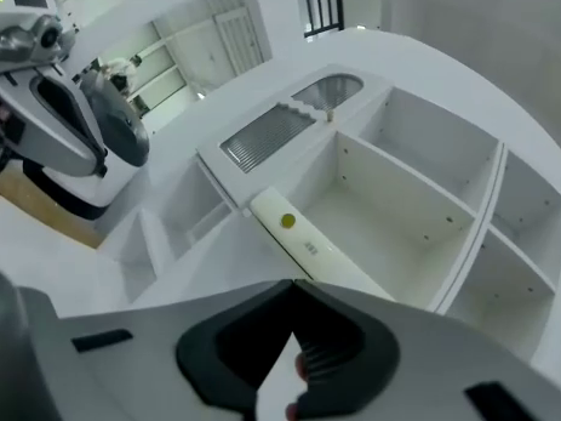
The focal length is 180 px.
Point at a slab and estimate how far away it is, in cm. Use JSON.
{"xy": [299, 239], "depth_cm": 30.0}
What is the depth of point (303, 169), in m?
0.462
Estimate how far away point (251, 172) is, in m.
0.425
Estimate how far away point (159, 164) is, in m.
1.017
